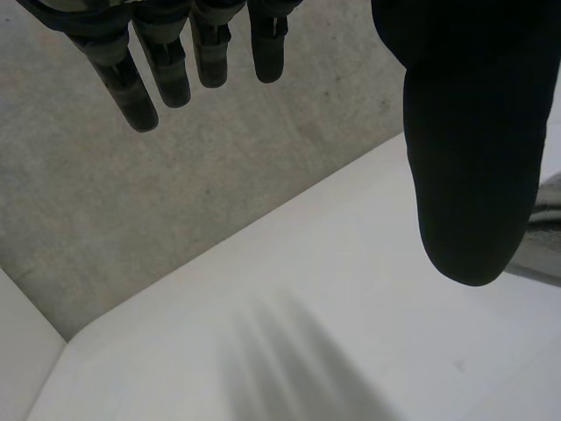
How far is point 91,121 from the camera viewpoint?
0.58 metres

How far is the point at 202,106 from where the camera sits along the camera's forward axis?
63.0cm

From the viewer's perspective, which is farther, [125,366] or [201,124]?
[201,124]

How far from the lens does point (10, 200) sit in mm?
564

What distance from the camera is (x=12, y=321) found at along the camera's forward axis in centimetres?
51.6

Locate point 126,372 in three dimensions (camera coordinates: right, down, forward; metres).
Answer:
(-0.188, 0.193, 0.415)

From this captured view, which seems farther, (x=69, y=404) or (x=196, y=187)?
(x=196, y=187)

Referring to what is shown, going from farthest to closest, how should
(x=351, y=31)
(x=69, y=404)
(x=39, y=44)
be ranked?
(x=351, y=31) > (x=39, y=44) > (x=69, y=404)

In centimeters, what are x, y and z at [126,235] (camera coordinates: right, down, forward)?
(-28.3, 4.0, 62.6)

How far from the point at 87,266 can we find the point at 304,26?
0.60 meters

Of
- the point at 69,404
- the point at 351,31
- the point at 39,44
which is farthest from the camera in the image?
the point at 351,31

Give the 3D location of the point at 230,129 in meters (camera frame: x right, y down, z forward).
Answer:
(-0.097, -0.159, 0.652)

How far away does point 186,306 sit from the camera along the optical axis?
0.51 meters

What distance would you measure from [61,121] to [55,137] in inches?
1.11

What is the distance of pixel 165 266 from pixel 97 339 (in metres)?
0.17

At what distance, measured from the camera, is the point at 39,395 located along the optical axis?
46.6 centimetres

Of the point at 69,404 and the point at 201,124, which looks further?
the point at 201,124

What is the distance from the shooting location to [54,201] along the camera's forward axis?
58.3 centimetres

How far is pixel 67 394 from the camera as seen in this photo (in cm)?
43.2

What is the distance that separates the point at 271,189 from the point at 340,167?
160 mm

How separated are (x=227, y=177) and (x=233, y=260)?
17.3cm

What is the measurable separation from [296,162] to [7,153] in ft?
1.63

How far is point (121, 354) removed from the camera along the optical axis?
46.1cm
